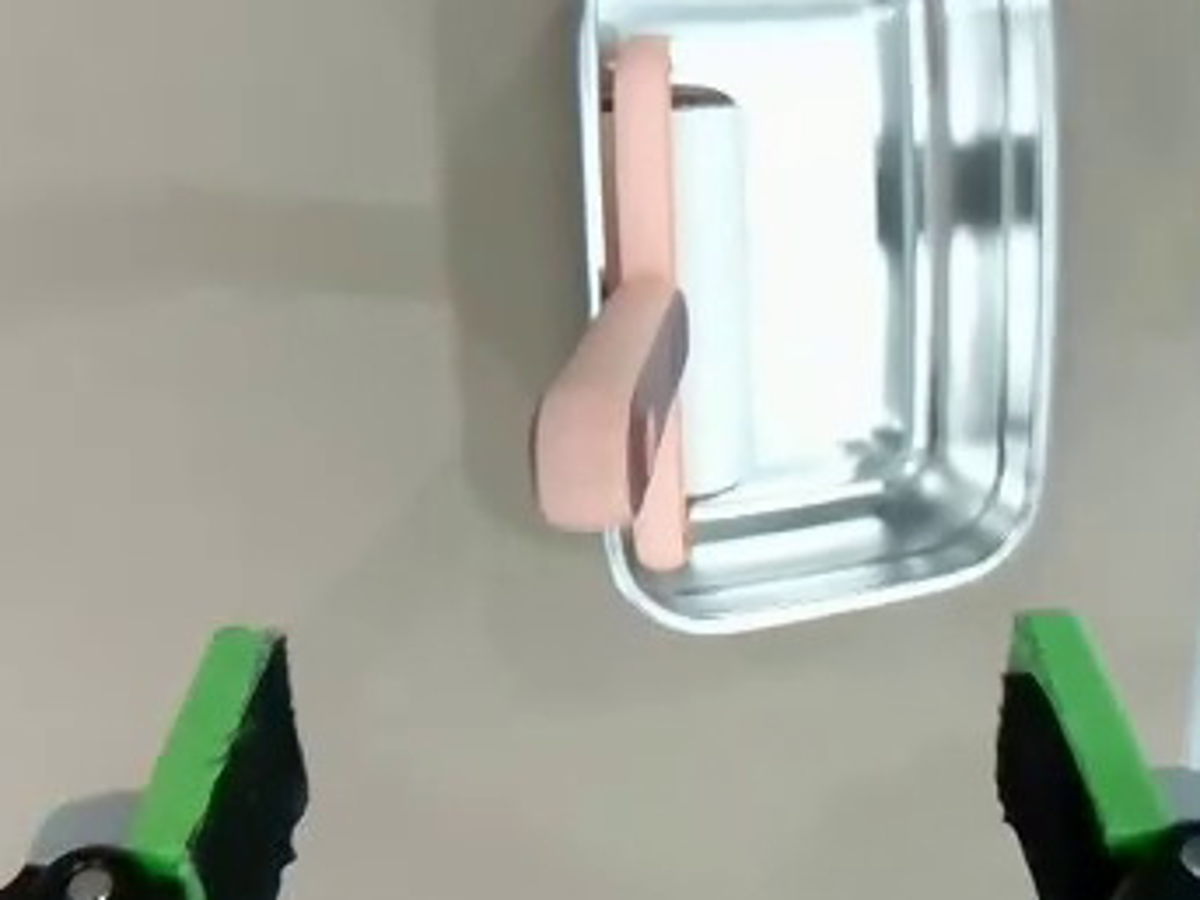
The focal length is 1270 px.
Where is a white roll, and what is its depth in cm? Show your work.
Pixel: (708, 124)
Edges: (708, 95), (719, 491)
Apparent size = sqrt((719 - 708)**2 + (491 - 95)**2) = 396 px
Actual size ~ 10.1 cm
Distance = focal length * actual size / apparent size = 1270 * 10.1 / 396 = 32.4 cm
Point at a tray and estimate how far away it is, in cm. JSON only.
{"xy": [869, 26], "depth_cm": 36.6}
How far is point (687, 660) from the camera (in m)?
0.386
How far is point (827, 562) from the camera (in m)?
0.352
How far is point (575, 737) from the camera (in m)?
0.381
